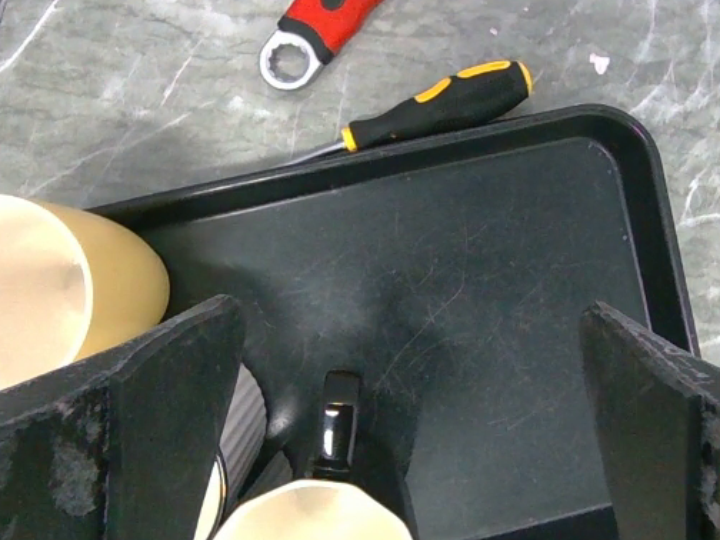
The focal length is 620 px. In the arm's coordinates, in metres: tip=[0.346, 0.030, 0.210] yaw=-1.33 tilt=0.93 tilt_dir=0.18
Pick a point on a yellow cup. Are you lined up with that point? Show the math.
Yellow cup: at (20, 283)
Going straight down, the gripper lands at: (392, 282)
Offset right in the picture ≈ -0.172 m
Offset up in the picture ≈ -0.001 m
Picture right, in the arm's axes = (cos(yaw), sin(yaw)) = (cos(-1.33), sin(-1.33)) = (0.238, -0.971)
Picture up, in the arm's axes = (-sin(yaw), cos(yaw)) = (0.971, 0.238)
Move = offset right * picture right + offset up * picture up = -0.172 * (0.238, -0.971) + (-0.001) * (0.971, 0.238) = (-0.042, 0.167) m
Target = tip + move = (0.346, 0.030) + (-0.042, 0.167) = (0.304, 0.197) m
Distance to move = sqrt((-0.042)^2 + 0.167^2) = 0.172 m
Lined up (within 0.02 m)? 0.172 >= 0.02, so no
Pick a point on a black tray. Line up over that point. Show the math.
Black tray: at (416, 257)
Going straight down, the gripper lands at: (392, 282)
Offset right in the picture ≈ 0.013 m
Offset up in the picture ≈ 0.014 m
Picture right, in the arm's axes = (cos(yaw), sin(yaw)) = (cos(-1.33), sin(-1.33)) = (0.238, -0.971)
Picture up, in the arm's axes = (-sin(yaw), cos(yaw)) = (0.971, 0.238)
Move = offset right * picture right + offset up * picture up = 0.013 * (0.238, -0.971) + 0.014 * (0.971, 0.238) = (0.017, -0.009) m
Target = tip + move = (0.346, 0.030) + (0.017, -0.009) = (0.363, 0.021) m
Distance to move = sqrt(0.017^2 + (-0.009)^2) = 0.019 m
Lined up before the move (within 0.02 m)? 0.019 < 0.02, so yes
